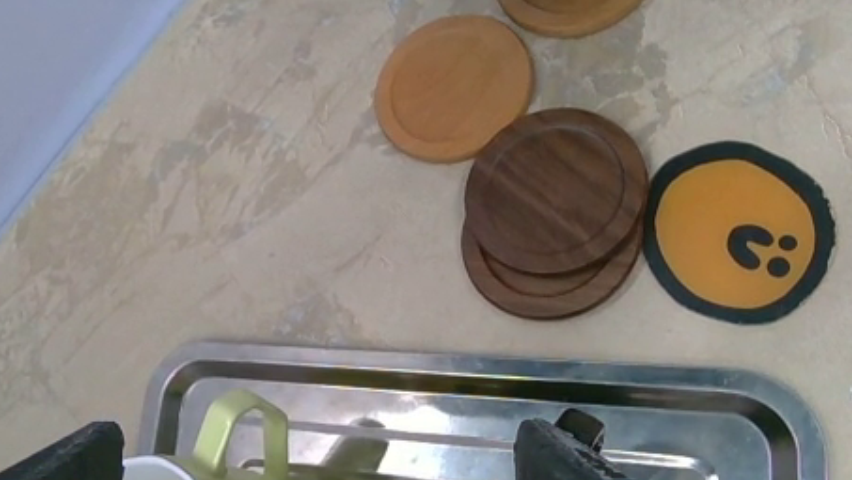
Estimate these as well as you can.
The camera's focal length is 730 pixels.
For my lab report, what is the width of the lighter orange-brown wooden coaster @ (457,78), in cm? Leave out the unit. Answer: 8.9
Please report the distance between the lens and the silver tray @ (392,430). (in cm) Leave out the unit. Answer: 38.7
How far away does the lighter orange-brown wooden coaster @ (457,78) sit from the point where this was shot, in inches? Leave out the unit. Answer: 16.2
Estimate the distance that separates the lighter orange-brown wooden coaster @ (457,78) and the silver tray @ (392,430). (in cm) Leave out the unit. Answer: 20.0
